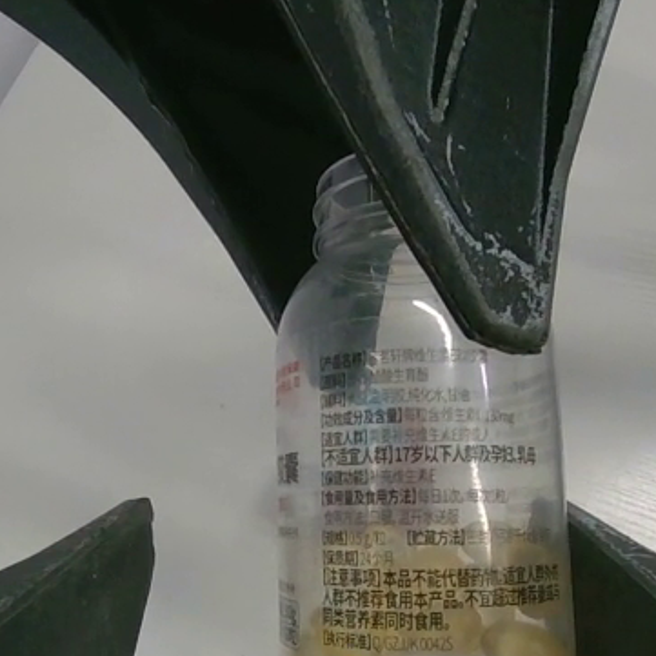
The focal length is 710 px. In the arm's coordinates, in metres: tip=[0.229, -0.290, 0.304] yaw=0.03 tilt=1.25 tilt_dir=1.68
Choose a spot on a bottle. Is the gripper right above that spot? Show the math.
Bottle: at (426, 598)
Spot straight below the gripper: (344, 515)
Error right in the image ≈ 0.021 m
Error up in the image ≈ -0.023 m
Image right, in the arm's axes = (cos(yaw), sin(yaw)) = (cos(0.03), sin(0.03)) = (1.000, 0.030)
Image up, in the arm's axes = (-sin(yaw), cos(yaw)) = (-0.030, 1.000)
Move = error right · image right + error up · image up = 0.021 · (1.000, 0.030) + (-0.023) · (-0.030, 1.000) = (0.022, -0.022) m
New position = tip + move = (0.229, -0.290) + (0.022, -0.022) = (0.251, -0.312) m
Distance to move = √(0.022² + (-0.022)²) = 0.031 m
Lined up (within 0.02 m)? 0.031 ≥ 0.02, so no
